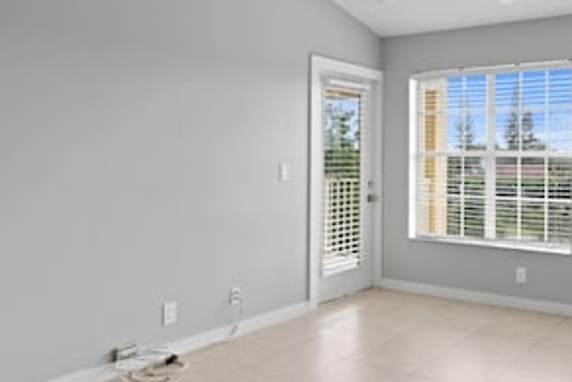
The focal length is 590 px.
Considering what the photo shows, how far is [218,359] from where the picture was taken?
163 inches

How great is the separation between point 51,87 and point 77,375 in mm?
1639

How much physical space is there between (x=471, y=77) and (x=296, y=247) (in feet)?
7.43

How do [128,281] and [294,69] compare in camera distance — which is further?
[294,69]

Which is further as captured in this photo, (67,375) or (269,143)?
(269,143)

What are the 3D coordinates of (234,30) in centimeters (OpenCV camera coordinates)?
(-35, -120, 445)

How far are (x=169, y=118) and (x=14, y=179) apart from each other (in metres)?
0.99

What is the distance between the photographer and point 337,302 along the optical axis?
543 cm

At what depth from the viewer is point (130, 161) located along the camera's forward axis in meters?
3.95

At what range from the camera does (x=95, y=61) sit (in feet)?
12.3

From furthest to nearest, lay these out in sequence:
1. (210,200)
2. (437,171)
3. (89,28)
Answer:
(437,171) → (210,200) → (89,28)

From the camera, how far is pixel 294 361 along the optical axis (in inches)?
158

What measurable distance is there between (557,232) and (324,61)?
8.27 ft

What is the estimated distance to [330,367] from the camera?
3.87 meters

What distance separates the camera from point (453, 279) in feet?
17.7

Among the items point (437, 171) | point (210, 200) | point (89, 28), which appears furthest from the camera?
point (437, 171)

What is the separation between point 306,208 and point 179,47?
172 centimetres

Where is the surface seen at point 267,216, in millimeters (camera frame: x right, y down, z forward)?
(-110, 189, 4800)

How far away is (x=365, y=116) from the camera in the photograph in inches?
226

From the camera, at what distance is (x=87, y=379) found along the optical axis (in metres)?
3.82

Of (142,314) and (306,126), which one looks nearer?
(142,314)

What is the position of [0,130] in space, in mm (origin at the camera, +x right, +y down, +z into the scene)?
(-1418, -332, 3421)

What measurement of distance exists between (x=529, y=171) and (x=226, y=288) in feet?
8.94
